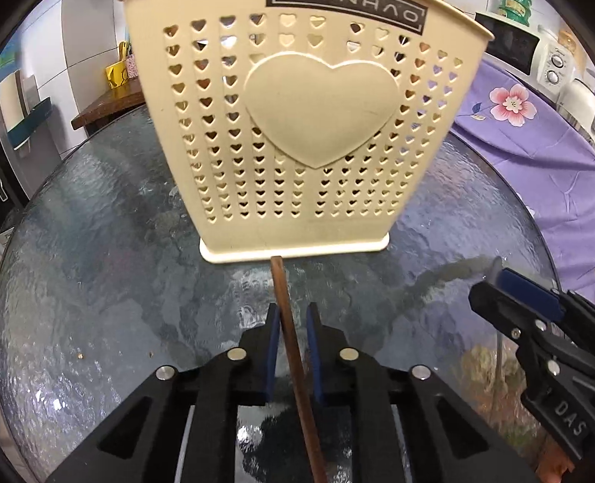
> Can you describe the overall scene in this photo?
A gripper with dark jaws is working above a round, textured glass table, with a thin brown stick between its fingers. A cream plastic container full of small holes stands on the table. Kitchen items and a purple cloth with a flower on it can be seen in the background.
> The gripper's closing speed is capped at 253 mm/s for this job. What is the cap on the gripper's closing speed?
253 mm/s
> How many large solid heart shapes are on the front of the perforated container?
Just one.
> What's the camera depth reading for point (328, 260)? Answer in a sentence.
It's 6.2 inches away.
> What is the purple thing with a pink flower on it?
It is a piece of purple fabric, like a tablecloth.
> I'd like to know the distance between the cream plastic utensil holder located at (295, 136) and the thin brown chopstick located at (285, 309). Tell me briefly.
Somewhere around 3.4 inches.
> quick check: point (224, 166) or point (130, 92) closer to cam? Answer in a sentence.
It looks like point (224, 166) is nearer.
